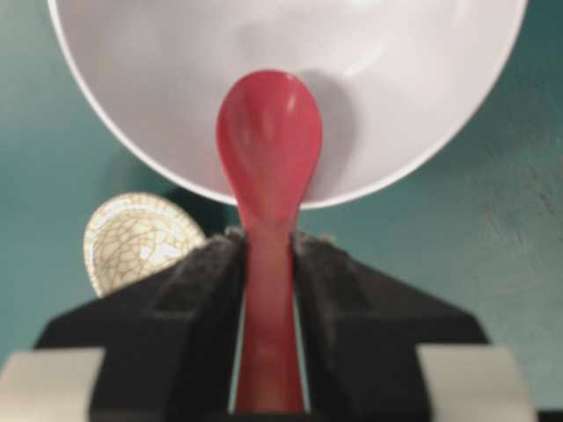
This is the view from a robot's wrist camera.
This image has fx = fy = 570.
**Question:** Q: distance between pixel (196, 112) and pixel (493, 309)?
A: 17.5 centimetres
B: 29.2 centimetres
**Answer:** A

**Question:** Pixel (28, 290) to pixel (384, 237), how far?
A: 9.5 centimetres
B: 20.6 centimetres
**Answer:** B

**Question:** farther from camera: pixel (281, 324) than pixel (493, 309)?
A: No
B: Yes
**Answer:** A

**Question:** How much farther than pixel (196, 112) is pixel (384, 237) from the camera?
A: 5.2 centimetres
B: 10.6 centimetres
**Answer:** A

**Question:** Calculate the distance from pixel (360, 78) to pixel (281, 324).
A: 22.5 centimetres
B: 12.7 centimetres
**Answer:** B

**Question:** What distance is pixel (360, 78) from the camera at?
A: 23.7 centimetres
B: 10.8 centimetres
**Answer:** A

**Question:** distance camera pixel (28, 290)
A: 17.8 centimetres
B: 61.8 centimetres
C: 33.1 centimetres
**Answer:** C

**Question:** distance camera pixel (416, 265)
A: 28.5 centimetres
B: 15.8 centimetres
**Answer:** A

